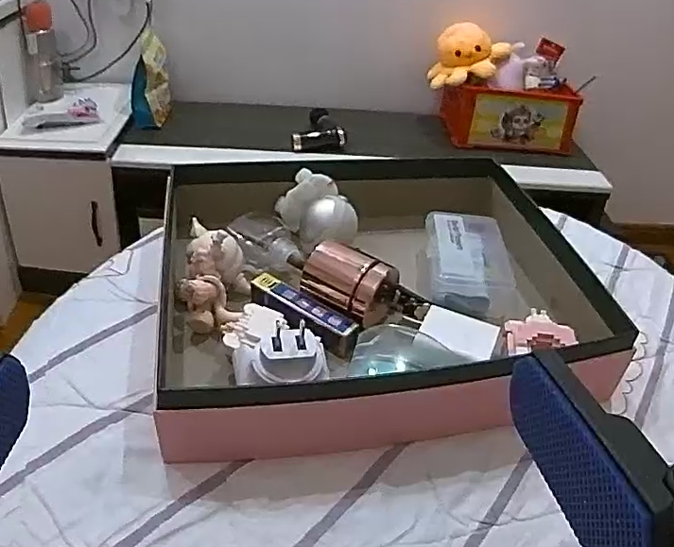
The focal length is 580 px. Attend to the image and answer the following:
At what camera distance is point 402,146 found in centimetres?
135.7

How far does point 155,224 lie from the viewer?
1300 mm

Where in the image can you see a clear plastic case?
(466, 253)

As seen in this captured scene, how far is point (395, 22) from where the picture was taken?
139.6 cm

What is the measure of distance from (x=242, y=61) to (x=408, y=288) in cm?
118.9

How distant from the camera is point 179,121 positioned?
1.373 metres

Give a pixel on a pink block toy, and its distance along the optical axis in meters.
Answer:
[538, 332], 0.361 meters

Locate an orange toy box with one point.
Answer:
[509, 116]

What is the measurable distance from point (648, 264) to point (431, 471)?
0.308m

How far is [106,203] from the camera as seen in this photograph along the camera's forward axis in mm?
1244

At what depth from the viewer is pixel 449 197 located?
0.503 metres

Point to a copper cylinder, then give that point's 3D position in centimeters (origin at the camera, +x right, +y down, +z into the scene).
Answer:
[348, 270], at (0.7, -0.2, 37.2)

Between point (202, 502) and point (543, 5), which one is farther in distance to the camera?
point (543, 5)

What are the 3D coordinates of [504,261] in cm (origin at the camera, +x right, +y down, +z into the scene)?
(12.2, -0.7, 41.5)

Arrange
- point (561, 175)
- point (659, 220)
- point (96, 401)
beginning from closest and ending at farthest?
point (96, 401) < point (561, 175) < point (659, 220)

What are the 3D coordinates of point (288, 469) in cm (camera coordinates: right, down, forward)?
(-2.4, 10.6, 30.2)

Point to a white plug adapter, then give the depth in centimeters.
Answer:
(289, 351), 29.5 centimeters

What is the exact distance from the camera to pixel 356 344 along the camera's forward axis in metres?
0.371

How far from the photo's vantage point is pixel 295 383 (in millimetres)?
278

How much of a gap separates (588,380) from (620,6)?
57.69 inches

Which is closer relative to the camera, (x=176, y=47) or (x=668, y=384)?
(x=668, y=384)

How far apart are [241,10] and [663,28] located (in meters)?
1.225
